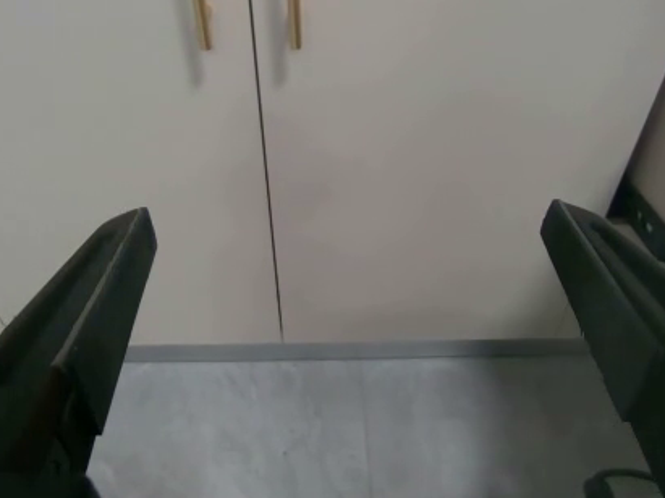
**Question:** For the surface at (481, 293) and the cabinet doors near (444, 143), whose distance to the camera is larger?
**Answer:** the surface at (481, 293)

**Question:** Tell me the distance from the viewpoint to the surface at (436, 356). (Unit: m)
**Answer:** 0.866 metres

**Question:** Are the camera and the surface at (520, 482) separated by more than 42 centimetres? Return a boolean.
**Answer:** true

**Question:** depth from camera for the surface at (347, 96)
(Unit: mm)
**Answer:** 514 millimetres

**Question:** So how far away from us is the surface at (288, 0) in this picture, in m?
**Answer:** 0.450 metres

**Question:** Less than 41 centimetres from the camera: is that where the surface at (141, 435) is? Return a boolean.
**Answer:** false

